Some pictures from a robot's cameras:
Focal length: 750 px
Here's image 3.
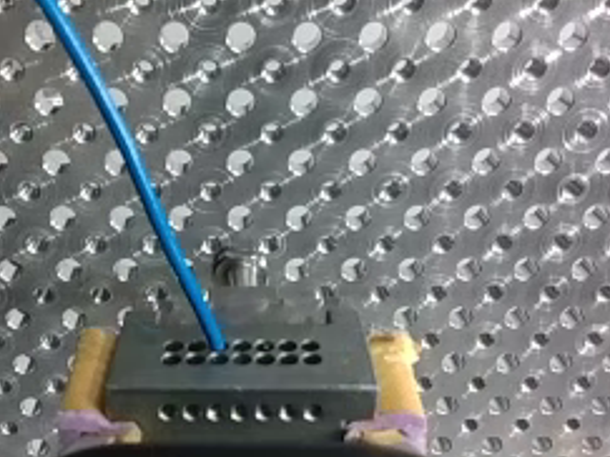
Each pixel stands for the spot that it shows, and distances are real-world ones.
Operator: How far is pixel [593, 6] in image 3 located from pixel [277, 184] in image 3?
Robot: 11.0 centimetres
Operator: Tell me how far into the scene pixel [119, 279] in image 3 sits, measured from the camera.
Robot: 26.3 centimetres
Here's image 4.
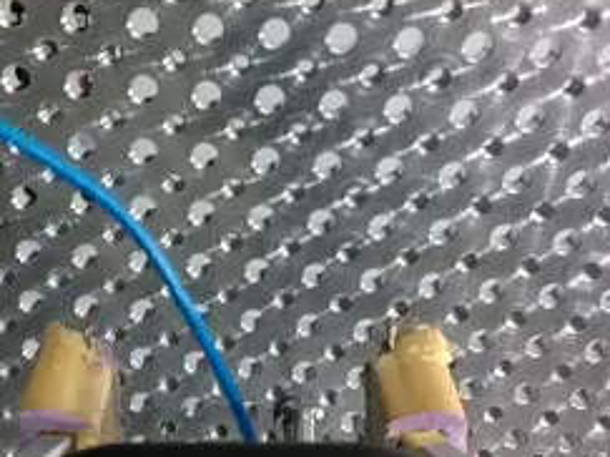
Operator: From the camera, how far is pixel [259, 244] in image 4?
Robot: 25.8 centimetres
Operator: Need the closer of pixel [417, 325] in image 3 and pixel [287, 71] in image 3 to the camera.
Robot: pixel [287, 71] in image 3
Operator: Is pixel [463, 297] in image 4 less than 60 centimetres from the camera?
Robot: yes
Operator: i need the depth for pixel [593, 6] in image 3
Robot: 24.0 centimetres
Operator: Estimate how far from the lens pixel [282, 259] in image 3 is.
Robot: 26.7 centimetres
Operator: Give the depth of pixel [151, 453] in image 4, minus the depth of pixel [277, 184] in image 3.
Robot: -16.8 centimetres
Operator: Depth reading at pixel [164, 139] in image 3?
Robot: 24.2 centimetres
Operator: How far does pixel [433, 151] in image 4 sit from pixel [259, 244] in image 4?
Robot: 6.5 centimetres
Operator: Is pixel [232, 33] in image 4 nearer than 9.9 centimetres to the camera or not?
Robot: no
